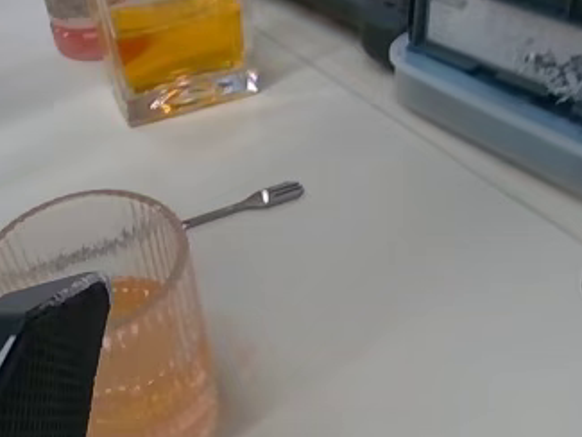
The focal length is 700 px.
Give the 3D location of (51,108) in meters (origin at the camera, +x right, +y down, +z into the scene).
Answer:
(-0.158, -0.072, 0.463)

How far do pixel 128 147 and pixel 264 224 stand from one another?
0.367 ft

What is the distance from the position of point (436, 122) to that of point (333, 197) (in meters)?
0.093

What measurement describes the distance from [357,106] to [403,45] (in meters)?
0.048

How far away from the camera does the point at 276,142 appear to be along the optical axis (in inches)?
17.05

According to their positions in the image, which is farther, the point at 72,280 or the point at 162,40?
the point at 162,40

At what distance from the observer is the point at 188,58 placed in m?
0.435

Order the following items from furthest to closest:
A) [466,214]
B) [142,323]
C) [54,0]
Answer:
[54,0] → [466,214] → [142,323]

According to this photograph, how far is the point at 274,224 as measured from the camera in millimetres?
375

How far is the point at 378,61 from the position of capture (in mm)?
496

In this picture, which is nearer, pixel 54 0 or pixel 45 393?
pixel 45 393

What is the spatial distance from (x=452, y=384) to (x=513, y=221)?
0.114 m

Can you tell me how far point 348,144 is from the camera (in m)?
0.430

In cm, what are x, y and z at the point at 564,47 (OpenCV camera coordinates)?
(13.9, -8.7, 36.1)

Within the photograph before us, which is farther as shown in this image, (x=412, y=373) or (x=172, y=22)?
(x=172, y=22)

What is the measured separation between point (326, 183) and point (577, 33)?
15.0 cm

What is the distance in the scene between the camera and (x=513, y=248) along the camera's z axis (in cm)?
35.7

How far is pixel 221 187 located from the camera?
1.311 feet

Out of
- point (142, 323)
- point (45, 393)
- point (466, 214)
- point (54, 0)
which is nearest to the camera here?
point (45, 393)

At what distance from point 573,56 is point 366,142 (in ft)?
0.415

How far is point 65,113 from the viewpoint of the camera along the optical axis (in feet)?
1.508

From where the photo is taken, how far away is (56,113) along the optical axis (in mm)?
459

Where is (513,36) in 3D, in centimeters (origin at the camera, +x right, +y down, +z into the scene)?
(11.9, -9.8, 38.2)
